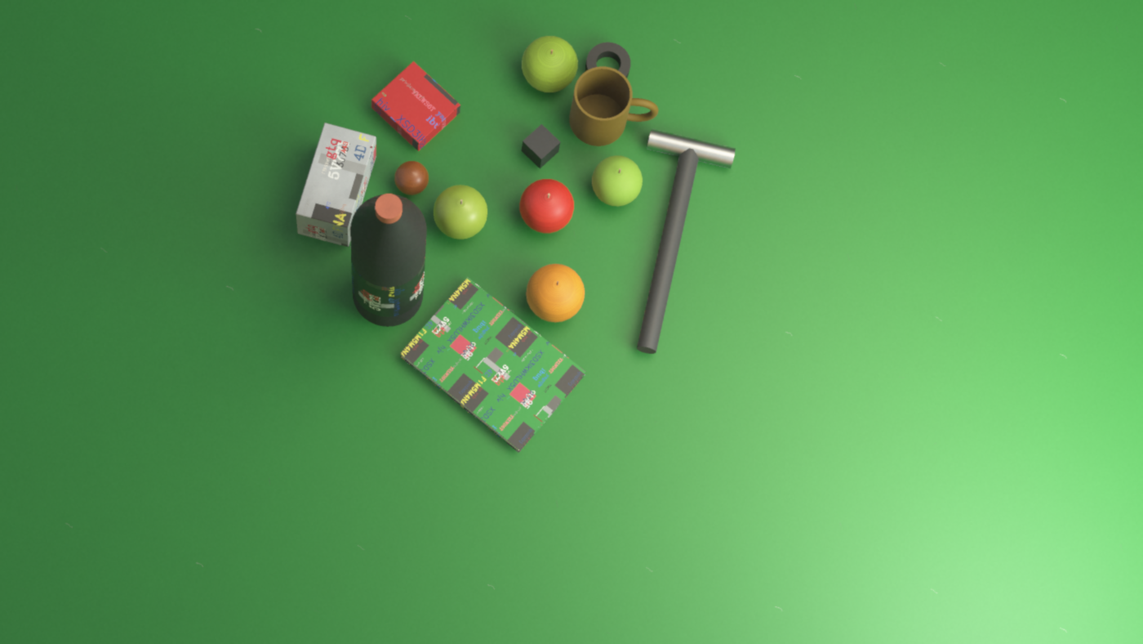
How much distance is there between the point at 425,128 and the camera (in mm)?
3077

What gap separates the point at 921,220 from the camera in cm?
312.0

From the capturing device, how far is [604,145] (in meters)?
3.12

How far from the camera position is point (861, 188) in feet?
10.26

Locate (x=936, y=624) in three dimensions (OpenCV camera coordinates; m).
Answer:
(0.442, 0.367, 2.963)

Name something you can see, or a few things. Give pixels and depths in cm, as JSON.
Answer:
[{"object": "mug", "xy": [604, 106], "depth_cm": 313.1}, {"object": "box", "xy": [335, 184], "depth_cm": 299.9}]

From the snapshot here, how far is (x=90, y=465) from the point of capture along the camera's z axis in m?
2.94

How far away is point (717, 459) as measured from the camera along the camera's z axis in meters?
3.00

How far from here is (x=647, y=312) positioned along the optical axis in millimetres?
3033

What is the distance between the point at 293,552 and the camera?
2.93 meters

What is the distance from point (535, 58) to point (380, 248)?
423mm

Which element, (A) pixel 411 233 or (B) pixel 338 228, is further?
(B) pixel 338 228

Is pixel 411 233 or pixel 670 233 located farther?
pixel 670 233

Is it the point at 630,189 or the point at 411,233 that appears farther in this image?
the point at 630,189

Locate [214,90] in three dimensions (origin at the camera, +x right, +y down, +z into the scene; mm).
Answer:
(-453, -294, 3102)

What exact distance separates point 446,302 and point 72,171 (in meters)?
0.50

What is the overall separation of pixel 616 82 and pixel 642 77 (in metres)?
0.08

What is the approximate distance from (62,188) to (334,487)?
513mm
